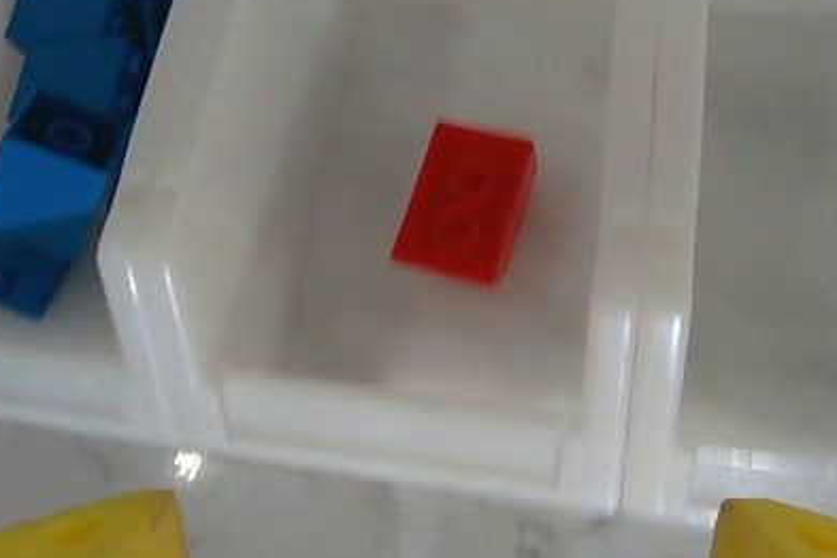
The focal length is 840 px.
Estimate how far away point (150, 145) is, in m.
0.21
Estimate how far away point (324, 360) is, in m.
0.27
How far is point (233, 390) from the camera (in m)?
0.22
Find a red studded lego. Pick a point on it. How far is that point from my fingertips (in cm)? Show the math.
Where the fingertips would meet: at (450, 539), depth ≈ 9.3 cm
Red studded lego: at (461, 224), depth ≈ 24.8 cm
Forward = object depth - fingertip depth = 24.8 - 9.3 = 15.5 cm
Right of the fingertips ≈ 0.4 cm
Down from the fingertips ≈ -3.3 cm
Total distance = √(forward² + right² + down²) = √(15.5² + 0.4² + (-3.3)²) = 15.9 cm
